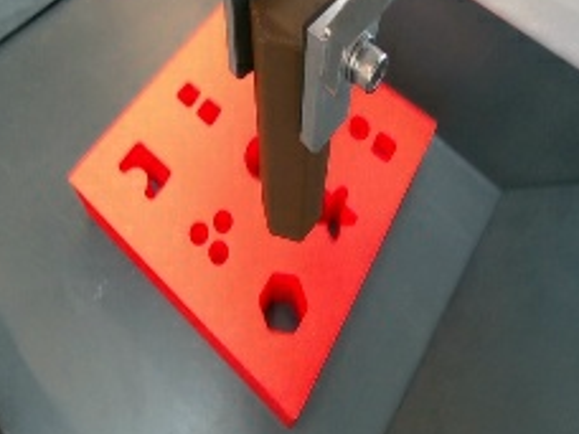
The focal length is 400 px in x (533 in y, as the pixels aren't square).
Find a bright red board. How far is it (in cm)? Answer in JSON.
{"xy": [171, 181], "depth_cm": 32.8}
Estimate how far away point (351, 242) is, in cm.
31.1
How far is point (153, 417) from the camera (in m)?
0.30
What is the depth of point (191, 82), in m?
0.37
